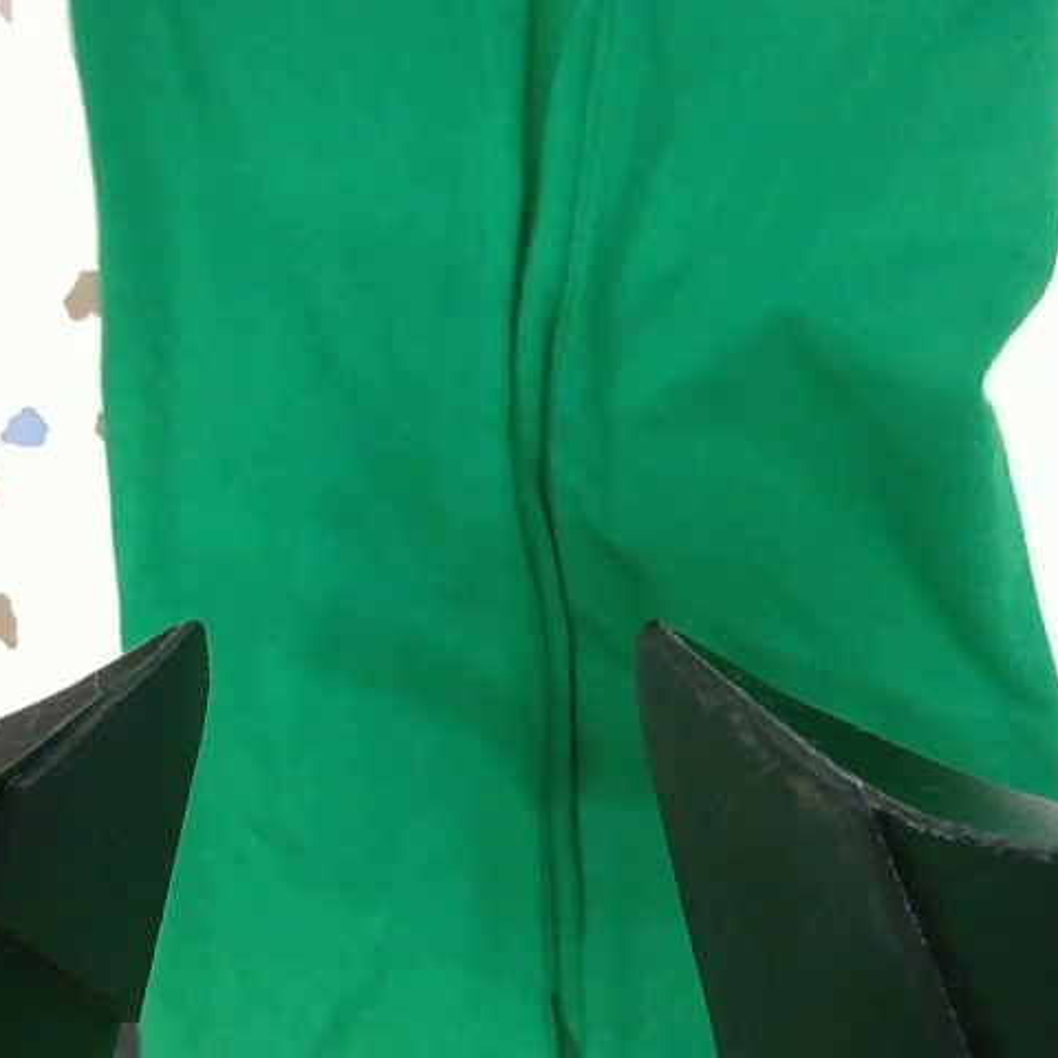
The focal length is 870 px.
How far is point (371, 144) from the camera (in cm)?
18.6
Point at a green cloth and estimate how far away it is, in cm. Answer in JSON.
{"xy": [545, 325], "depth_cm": 18.0}
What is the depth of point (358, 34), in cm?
18.3
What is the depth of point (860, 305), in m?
0.161
